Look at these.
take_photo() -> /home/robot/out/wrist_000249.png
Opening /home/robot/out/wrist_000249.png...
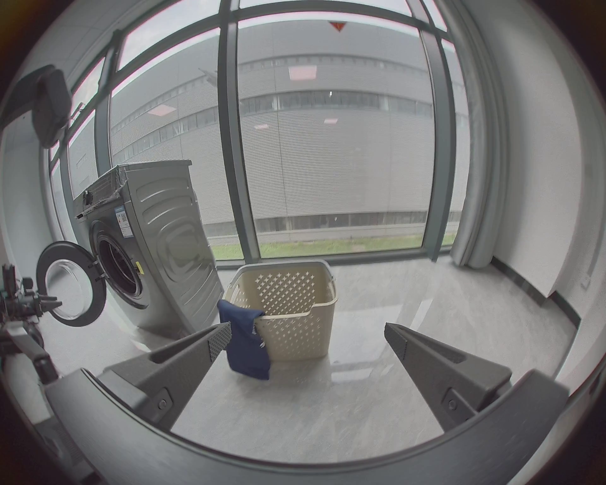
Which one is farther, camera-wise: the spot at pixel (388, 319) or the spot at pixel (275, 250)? spot at pixel (275, 250)
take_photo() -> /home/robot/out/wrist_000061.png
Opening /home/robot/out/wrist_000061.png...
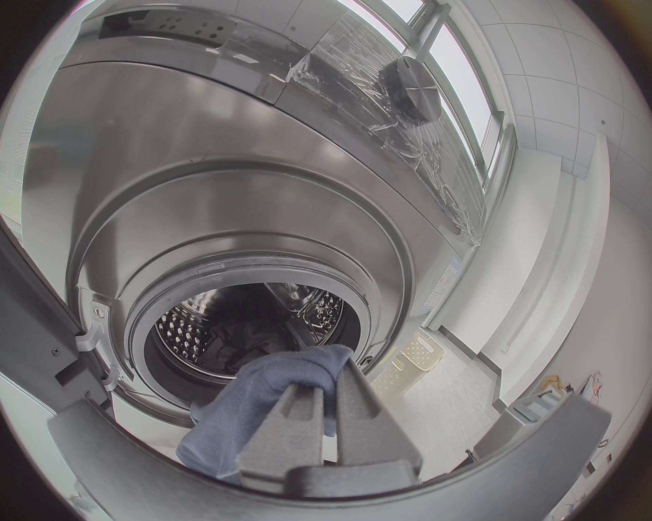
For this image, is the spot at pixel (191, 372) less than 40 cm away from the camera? yes
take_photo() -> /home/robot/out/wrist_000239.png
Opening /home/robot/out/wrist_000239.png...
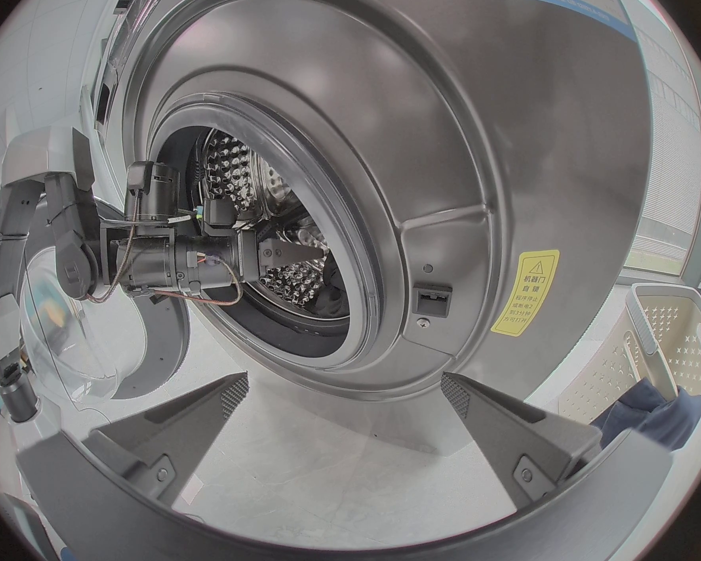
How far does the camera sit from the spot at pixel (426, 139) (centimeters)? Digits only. 6.3
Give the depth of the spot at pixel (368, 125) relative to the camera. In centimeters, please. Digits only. 6.9
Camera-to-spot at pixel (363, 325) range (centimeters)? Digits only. 14.6
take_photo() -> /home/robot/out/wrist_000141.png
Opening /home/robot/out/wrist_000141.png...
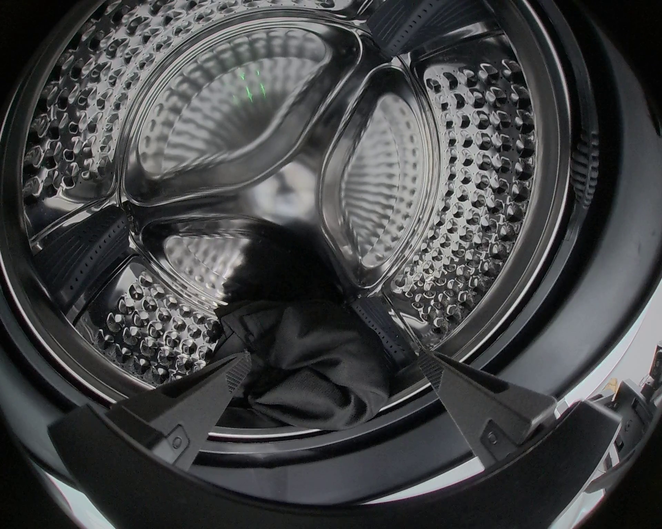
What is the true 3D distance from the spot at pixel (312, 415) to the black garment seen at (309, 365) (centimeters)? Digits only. 4.5
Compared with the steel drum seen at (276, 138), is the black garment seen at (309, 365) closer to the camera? yes
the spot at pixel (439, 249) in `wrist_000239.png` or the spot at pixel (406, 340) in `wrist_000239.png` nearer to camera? spot at pixel (439, 249) in `wrist_000239.png`
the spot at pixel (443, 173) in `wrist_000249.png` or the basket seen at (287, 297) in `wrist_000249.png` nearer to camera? basket seen at (287, 297) in `wrist_000249.png`
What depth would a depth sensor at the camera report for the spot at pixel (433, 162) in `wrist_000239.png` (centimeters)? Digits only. 6.8
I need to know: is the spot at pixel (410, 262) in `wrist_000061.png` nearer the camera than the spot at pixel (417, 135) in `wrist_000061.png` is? no
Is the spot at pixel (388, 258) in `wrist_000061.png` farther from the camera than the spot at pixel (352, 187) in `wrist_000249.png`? no
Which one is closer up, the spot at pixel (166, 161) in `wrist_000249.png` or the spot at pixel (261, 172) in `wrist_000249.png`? spot at pixel (166, 161) in `wrist_000249.png`
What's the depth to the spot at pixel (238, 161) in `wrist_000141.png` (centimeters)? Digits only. 16.9
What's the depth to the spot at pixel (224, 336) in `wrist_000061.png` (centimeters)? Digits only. 37.7
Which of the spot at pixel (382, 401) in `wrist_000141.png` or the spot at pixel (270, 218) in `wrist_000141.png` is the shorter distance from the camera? spot at pixel (382, 401) in `wrist_000141.png`
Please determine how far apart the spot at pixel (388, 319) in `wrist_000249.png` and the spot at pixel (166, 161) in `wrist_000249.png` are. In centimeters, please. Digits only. 126.1
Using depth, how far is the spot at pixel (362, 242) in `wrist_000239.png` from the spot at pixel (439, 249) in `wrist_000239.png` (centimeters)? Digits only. 3.8
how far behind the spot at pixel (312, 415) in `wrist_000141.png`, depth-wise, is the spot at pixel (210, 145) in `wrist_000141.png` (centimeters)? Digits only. 3.4
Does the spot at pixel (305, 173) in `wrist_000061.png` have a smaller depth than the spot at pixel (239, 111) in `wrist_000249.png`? yes
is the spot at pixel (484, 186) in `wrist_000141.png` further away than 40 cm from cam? no
